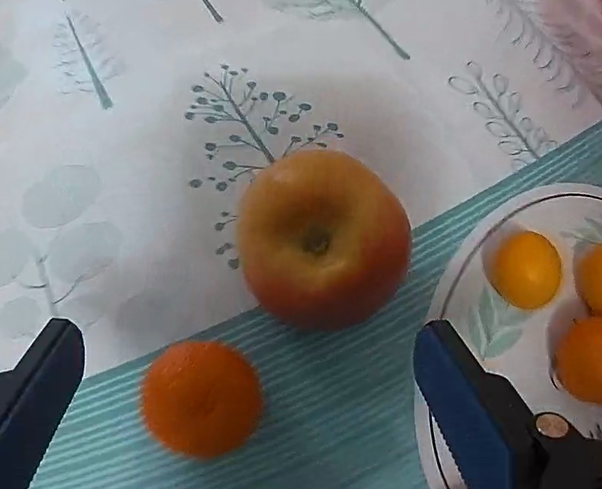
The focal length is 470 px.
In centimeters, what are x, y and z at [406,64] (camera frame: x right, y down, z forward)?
(6.2, -10.0, 25.0)

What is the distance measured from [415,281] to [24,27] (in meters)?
0.290

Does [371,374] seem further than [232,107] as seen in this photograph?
No

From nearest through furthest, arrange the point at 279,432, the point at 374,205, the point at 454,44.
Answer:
the point at 374,205 → the point at 279,432 → the point at 454,44

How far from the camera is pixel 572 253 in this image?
215 millimetres

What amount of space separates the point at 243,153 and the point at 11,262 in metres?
0.128

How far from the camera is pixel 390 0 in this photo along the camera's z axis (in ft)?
0.880

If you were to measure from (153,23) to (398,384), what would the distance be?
0.241 m

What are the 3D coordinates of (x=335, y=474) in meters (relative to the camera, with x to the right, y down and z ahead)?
(0.016, 0.095, 0.178)

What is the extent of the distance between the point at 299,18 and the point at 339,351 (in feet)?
0.625

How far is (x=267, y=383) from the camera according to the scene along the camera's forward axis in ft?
0.623

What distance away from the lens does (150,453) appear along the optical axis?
0.580 feet

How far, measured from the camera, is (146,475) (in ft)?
0.568

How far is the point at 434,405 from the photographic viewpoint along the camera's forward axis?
0.350 feet

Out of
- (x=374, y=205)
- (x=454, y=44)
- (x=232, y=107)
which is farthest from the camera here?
(x=454, y=44)

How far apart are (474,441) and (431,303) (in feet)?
0.402

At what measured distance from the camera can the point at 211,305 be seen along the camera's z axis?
0.200 metres

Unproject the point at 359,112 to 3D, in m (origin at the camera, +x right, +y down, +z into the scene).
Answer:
(0.031, -0.067, 0.237)

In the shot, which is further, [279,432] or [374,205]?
[279,432]

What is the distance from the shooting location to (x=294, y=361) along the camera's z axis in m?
0.194

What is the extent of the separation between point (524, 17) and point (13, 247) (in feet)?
1.128

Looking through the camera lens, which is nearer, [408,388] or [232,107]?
[408,388]

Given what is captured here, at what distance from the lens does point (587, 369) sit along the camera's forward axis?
0.549ft
